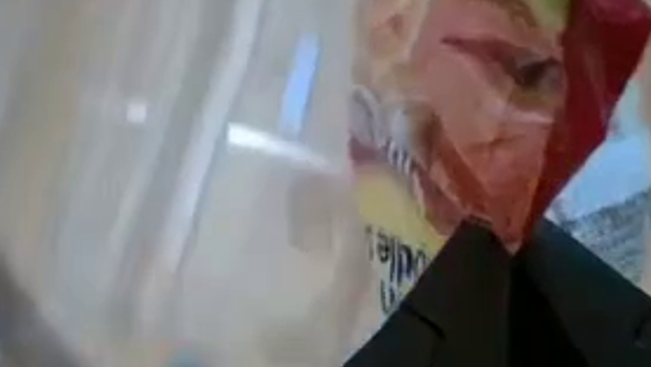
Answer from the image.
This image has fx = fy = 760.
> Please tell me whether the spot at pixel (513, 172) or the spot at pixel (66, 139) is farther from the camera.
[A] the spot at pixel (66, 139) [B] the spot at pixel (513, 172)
A
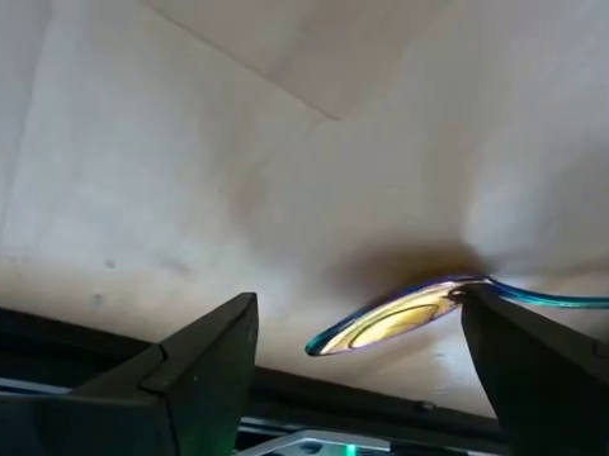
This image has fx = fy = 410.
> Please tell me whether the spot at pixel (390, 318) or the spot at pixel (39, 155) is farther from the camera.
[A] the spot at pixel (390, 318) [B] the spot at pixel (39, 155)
A
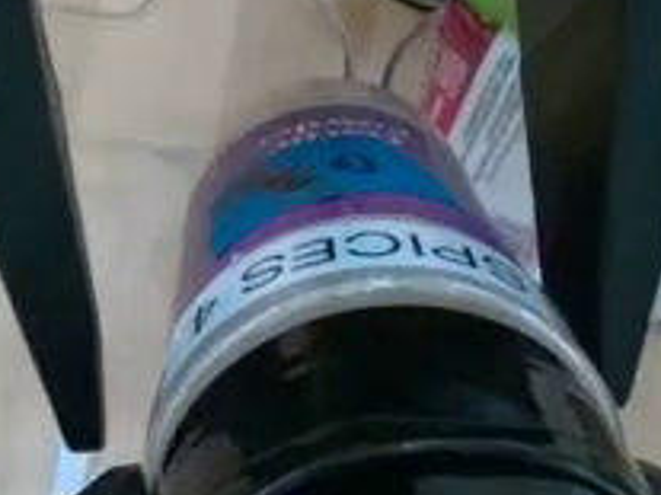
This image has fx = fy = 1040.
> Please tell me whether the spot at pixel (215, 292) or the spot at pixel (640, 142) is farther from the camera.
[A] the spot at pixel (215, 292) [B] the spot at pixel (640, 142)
B
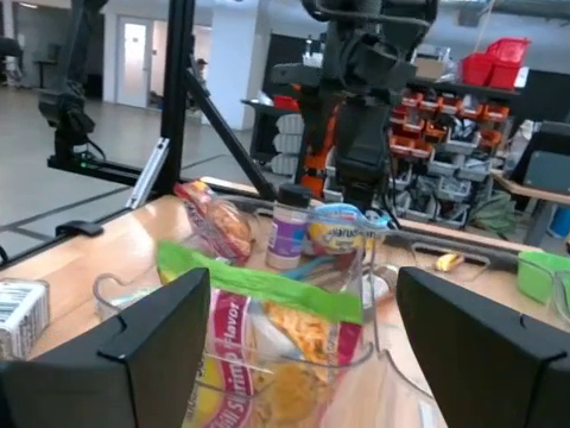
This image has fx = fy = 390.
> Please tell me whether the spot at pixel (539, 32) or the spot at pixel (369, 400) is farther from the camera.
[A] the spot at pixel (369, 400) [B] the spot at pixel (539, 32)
B
